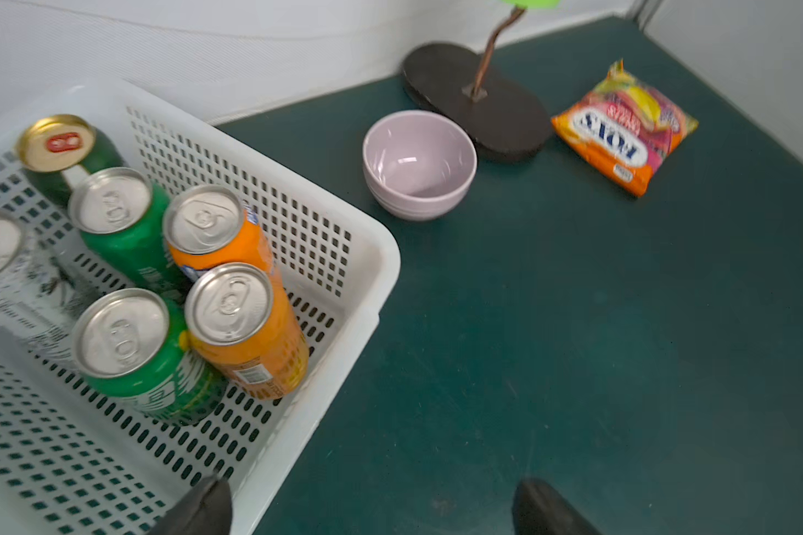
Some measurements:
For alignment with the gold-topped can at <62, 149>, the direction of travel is left.
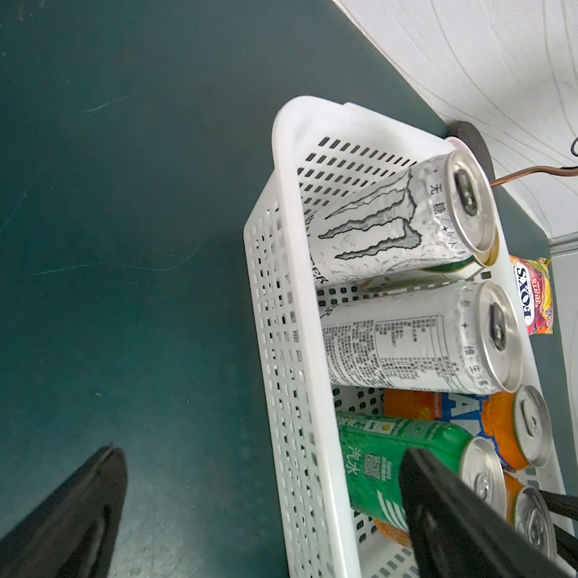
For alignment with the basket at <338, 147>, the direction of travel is right.
